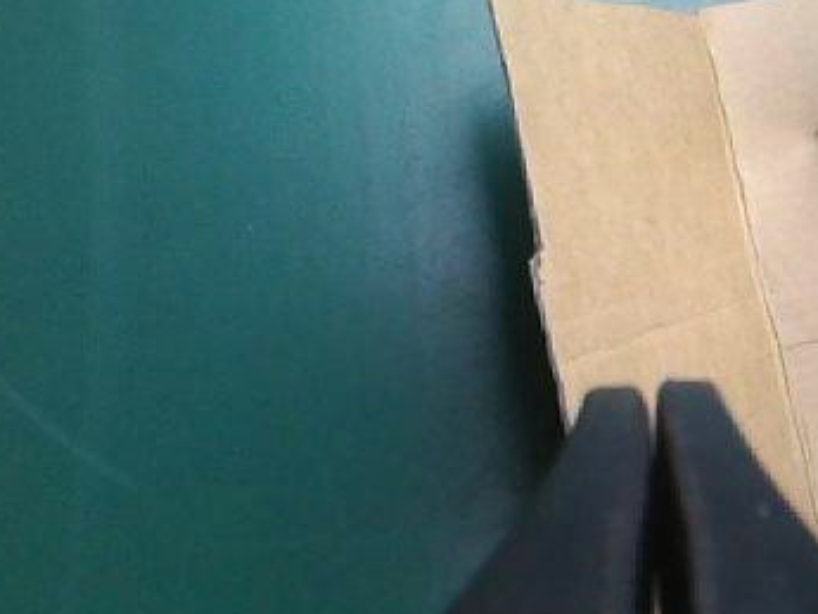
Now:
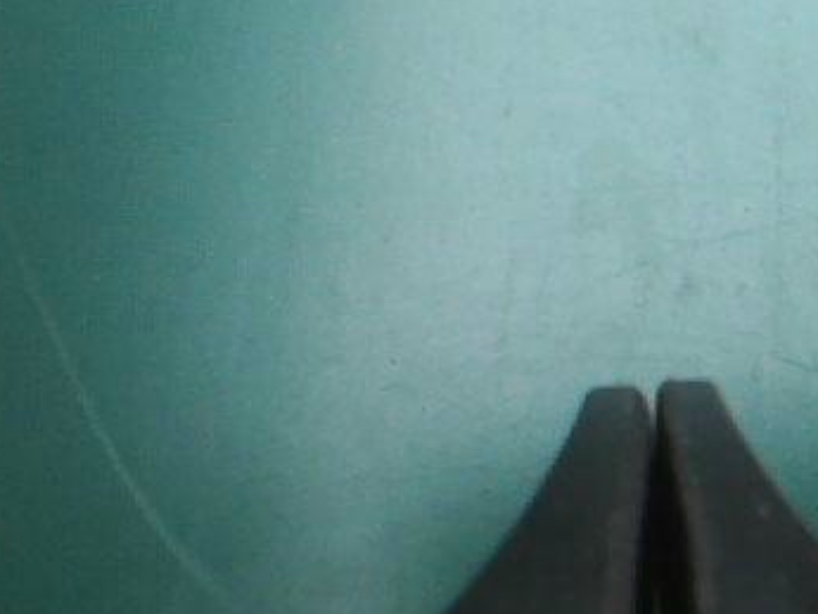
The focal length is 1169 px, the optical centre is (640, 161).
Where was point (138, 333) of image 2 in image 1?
out of view
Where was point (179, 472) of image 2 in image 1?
[53, 354]
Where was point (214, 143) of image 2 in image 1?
[13, 17]
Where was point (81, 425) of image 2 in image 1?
out of view
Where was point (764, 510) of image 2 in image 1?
on the gripper
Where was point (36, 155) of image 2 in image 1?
out of view
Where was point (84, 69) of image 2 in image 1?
out of view
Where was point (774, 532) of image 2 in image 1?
on the gripper
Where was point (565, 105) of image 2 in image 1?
out of view
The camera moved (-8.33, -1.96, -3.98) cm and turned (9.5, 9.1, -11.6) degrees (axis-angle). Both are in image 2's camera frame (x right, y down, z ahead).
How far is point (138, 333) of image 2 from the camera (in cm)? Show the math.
Match in image 1: out of view, so can't triangulate
Depth ≈ 29.7 cm
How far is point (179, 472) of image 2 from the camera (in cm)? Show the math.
Match in image 1: (53, 354)
Lens distortion: small
Without the rotation = (53, 354) rotated by (-9.5, -9.1, 11.6) degrees = (-282, 429)
Shift in x = -282 - 179 = -461 px
Pixels from centre = -282 - 640 = -922 px
Depth = (focal length × move right - pixels from centre × move ahead) / shift = (1169 × (-8.33) - (-922) × (-3.98)) / (-461) = (-9737.77 - 3669.56) / (-461) = -13407.33 / (-461) = 29.1 cm
